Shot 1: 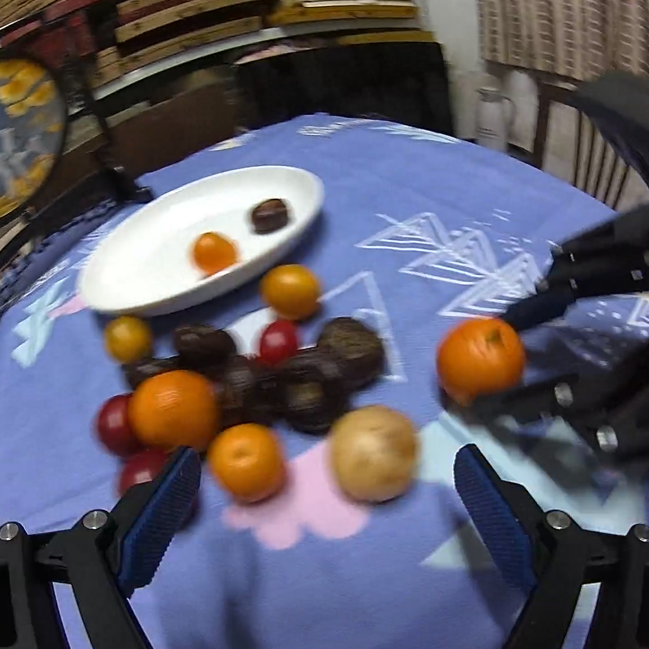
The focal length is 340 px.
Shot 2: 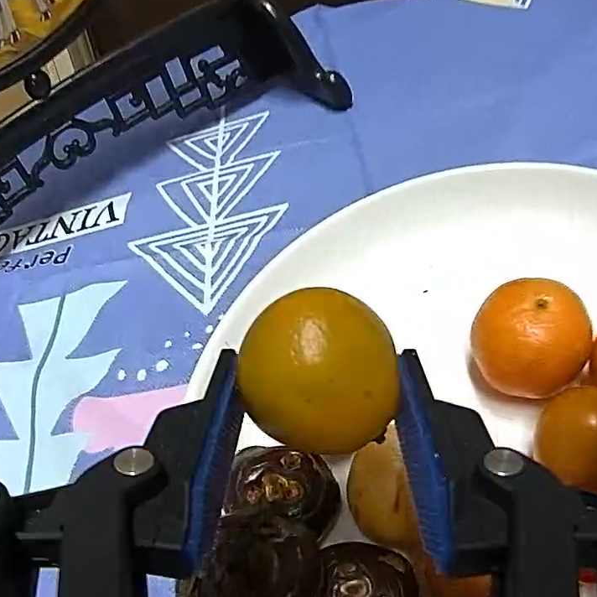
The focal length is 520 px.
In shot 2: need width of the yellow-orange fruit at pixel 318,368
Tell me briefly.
About 0.033 m across.
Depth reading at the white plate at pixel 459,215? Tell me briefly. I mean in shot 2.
0.241 m.
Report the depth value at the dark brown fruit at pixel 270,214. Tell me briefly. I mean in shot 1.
About 0.288 m.
